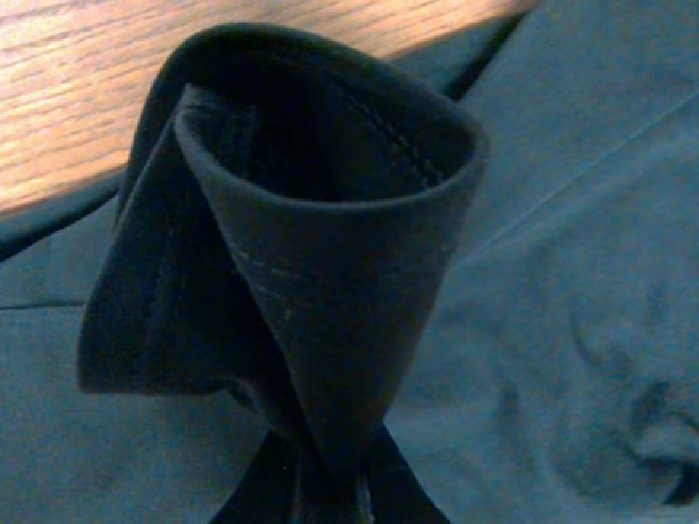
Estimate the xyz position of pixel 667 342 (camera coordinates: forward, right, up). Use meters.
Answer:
(0.188, 0.124, -0.032)

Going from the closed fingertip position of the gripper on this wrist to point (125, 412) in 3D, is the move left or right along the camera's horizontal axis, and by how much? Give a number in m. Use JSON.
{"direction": "left", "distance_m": 0.083}

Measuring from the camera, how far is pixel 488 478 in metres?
0.18

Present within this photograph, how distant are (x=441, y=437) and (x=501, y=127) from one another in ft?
0.41

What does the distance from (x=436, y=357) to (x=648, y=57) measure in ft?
0.48

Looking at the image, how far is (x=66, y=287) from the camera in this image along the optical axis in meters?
0.18

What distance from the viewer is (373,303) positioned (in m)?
0.06

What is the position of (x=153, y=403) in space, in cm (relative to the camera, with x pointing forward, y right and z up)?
(18.0, -7.6, -5.5)

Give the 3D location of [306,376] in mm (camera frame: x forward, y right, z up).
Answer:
(70, -6, -17)

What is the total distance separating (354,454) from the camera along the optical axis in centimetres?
7.4

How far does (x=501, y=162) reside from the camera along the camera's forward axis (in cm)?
18.7

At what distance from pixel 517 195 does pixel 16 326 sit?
0.20m

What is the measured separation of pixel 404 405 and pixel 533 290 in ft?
0.23

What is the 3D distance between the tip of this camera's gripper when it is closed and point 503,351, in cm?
11.4

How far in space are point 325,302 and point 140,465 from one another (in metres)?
0.16

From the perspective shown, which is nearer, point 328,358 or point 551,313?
point 328,358

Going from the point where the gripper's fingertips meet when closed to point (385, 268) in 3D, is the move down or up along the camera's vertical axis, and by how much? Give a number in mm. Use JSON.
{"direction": "up", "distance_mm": 33}

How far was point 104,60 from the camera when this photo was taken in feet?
0.64

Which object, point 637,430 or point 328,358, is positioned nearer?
point 328,358

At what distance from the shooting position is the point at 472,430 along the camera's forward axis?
0.19 m

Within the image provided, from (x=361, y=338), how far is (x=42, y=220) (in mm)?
183

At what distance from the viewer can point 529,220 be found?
18.8cm

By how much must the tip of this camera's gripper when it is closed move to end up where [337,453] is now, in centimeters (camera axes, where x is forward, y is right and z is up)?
(-2.1, 0.3, 0.4)

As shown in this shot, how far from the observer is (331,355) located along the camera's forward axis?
0.221 ft

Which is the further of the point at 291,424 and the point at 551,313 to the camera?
the point at 551,313
